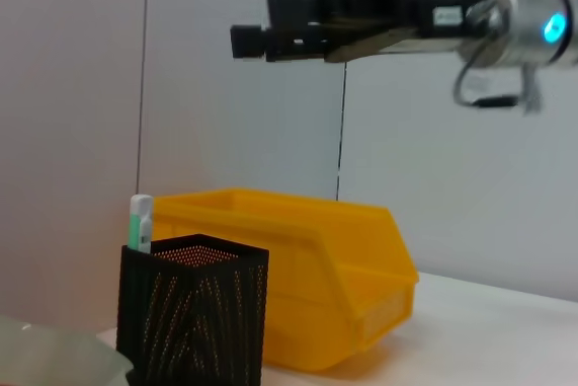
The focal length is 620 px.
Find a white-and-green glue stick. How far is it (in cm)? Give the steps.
Location: (140, 222)
Edges: (138, 250), (142, 194)
Apparent size = √((142 − 138)² + (250 − 194)²) = 56 px
Real size ≈ 3.7 cm
Depth = focal length × real size ÷ apparent size = 620 × 3.7 ÷ 56 = 41.0 cm
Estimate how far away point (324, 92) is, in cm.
86.4
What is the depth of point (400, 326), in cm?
61.8
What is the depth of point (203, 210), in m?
0.517
